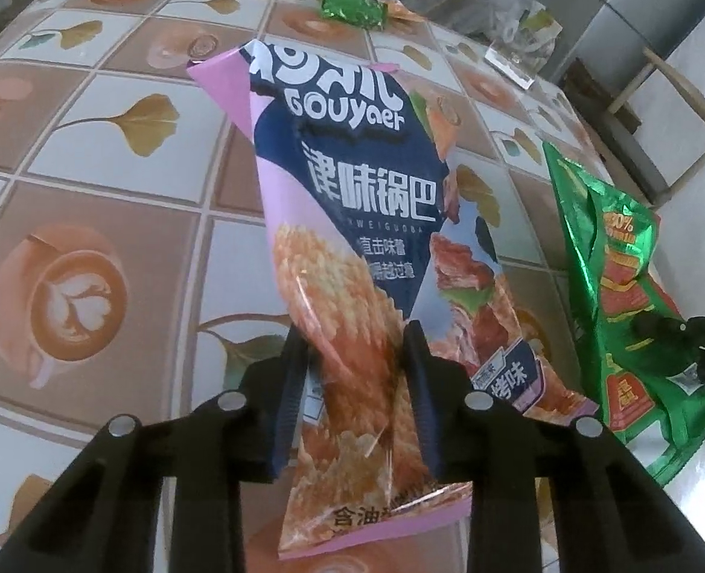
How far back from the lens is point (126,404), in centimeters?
9.8
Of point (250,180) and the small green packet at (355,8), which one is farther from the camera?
small green packet at (355,8)
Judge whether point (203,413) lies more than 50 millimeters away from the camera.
Yes
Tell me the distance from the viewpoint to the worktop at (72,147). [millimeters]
130
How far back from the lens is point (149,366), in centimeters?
10.8
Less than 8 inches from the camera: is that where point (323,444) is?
Yes
